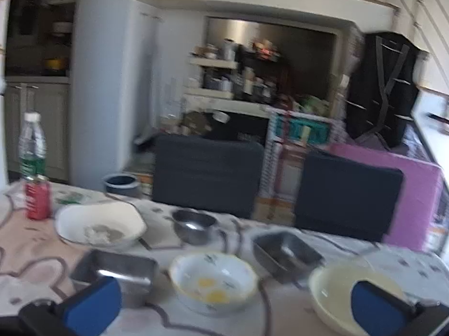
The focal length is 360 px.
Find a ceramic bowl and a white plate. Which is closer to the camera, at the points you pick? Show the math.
Ceramic bowl: at (214, 284), depth ≈ 62.3 cm
White plate: at (121, 217), depth ≈ 79.8 cm
Depths: 62.3 < 79.8
Closer: ceramic bowl
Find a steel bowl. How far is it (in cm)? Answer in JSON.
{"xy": [193, 225], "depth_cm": 80.3}
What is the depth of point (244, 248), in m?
0.761
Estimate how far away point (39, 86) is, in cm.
236.7
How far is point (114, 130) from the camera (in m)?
2.386
